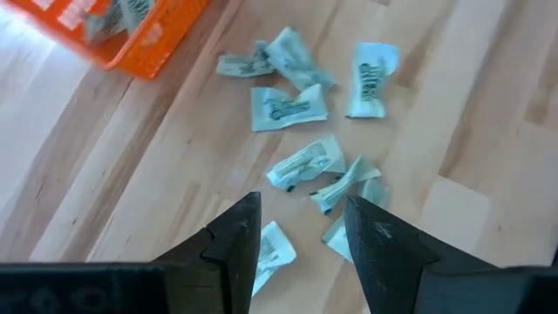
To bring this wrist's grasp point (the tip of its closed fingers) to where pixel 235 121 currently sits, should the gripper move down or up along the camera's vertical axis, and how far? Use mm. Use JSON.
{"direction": "up", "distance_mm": 51}

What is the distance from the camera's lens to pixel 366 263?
0.09m

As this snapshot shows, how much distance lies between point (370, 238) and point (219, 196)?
0.525 ft

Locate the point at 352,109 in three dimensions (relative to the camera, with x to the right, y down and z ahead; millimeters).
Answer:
(58, -40, 228)

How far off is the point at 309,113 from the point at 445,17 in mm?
150

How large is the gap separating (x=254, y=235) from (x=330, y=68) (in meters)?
0.19

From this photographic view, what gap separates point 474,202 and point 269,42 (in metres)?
0.21

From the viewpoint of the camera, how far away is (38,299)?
0.04 meters

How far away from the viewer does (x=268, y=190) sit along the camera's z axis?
0.22 meters

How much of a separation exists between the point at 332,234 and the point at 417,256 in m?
0.15

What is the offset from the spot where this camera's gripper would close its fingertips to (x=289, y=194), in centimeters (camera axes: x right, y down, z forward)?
(-0.3, 0.9, 11.2)

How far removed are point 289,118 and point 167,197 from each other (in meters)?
0.12

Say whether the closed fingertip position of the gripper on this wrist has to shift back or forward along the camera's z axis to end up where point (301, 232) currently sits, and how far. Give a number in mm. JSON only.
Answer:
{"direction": "forward", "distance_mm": 107}

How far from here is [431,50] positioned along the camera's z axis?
23.7 cm

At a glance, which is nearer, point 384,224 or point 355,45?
point 384,224

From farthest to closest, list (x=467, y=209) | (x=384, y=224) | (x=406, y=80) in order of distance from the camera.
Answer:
1. (x=406, y=80)
2. (x=467, y=209)
3. (x=384, y=224)

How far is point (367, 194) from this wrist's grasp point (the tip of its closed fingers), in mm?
118

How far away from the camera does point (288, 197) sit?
22.1 centimetres

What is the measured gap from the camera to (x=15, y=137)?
24.5 cm

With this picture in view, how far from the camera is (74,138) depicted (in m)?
0.24

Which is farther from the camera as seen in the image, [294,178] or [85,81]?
[85,81]

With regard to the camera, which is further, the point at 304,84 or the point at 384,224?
the point at 304,84

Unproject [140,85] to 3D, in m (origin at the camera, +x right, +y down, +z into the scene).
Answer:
(-0.123, -0.065, 0.246)

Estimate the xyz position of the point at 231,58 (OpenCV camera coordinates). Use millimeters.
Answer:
(-42, -86, 240)

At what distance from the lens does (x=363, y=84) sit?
0.753 ft

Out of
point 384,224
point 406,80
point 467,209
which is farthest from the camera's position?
point 406,80

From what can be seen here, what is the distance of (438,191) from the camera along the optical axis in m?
0.21
